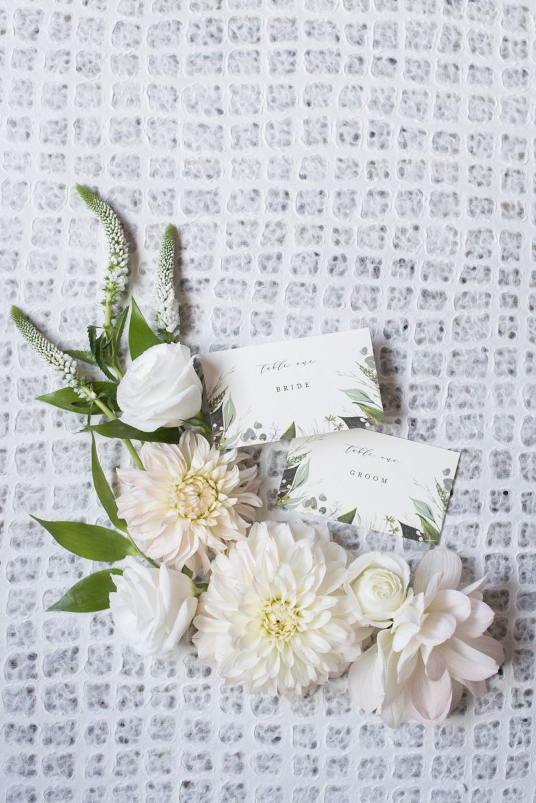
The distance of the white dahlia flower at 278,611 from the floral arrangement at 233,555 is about 1.5 in.
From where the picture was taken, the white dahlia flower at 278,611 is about 18.1 in away.
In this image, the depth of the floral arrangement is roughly 18.6 in.
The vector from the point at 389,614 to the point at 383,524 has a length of 2.0 in.
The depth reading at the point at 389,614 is 18.2 in.
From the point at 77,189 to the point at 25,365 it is 3.9 in.
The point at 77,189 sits 19.2 in from the camera.
